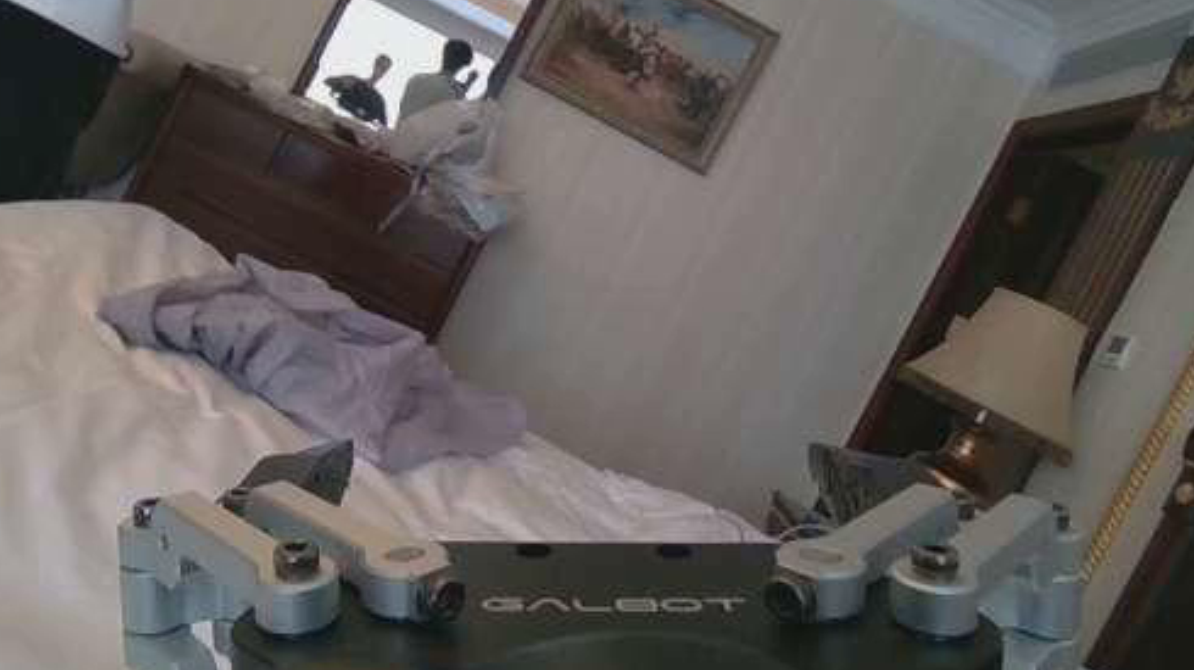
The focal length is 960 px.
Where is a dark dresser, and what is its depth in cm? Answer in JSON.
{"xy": [291, 201], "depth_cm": 316.5}
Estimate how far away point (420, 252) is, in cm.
315.9
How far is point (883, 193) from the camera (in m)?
3.61
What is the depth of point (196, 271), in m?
1.57
